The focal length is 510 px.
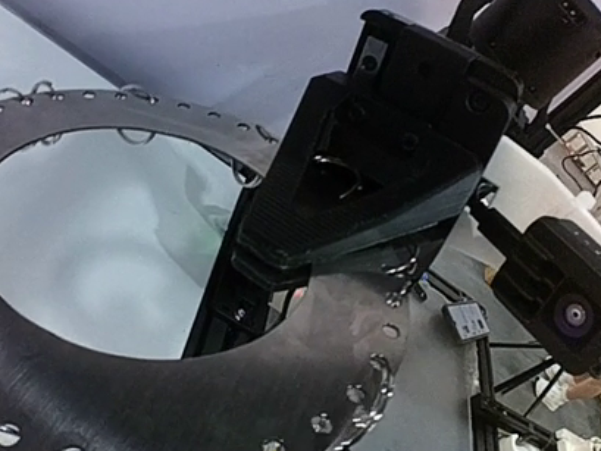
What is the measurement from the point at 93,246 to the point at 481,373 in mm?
704

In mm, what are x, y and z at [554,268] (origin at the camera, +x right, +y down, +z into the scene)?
(85, 15, 154)

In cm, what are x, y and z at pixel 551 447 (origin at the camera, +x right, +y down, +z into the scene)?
(50.7, 44.8, 86.5)

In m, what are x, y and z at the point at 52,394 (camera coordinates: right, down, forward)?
(-0.042, 0.030, 0.076)

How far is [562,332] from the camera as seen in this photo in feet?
0.50

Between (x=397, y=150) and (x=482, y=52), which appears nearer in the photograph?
(x=397, y=150)

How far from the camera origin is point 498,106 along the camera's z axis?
15.2cm

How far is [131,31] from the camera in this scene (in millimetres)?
666

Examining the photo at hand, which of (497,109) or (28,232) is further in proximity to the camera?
(28,232)

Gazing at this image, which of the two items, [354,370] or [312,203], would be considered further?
[312,203]

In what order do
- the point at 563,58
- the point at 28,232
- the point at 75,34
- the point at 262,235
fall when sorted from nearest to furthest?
the point at 262,235, the point at 563,58, the point at 28,232, the point at 75,34

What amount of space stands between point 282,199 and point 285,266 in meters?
0.02

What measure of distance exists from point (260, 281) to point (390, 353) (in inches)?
1.42

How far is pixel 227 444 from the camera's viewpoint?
0.08m

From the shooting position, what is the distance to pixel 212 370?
0.09m

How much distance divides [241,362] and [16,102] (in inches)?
4.14

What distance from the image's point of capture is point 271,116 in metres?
0.74

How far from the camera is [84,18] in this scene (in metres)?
0.66

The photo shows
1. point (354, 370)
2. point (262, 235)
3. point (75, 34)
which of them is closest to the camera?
point (354, 370)

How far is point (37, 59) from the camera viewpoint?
1.981 feet

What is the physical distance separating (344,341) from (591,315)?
90 millimetres

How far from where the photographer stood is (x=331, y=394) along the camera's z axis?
0.323 feet

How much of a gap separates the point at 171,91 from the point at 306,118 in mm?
618
